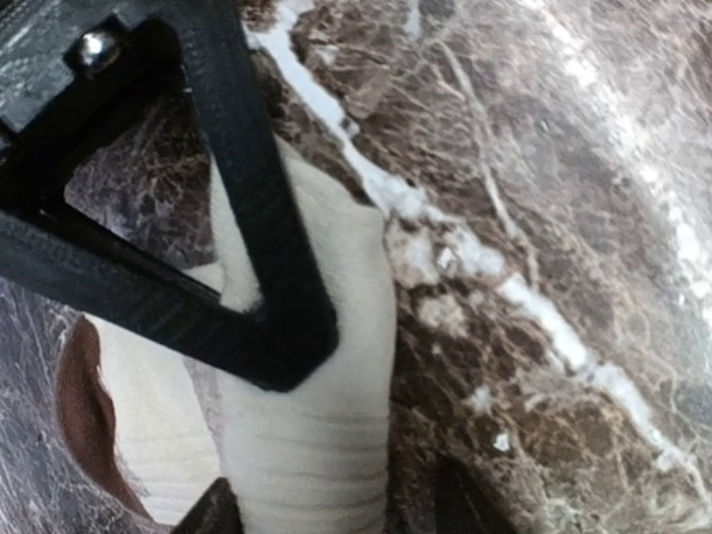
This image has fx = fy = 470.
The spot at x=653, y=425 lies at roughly 8.2 cm from the camera.
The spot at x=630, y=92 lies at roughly 7.9 cm from the camera.
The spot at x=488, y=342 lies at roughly 9.3 cm from the camera.
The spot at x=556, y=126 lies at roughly 8.5 cm from the camera.
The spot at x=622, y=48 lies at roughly 7.8 cm from the camera.
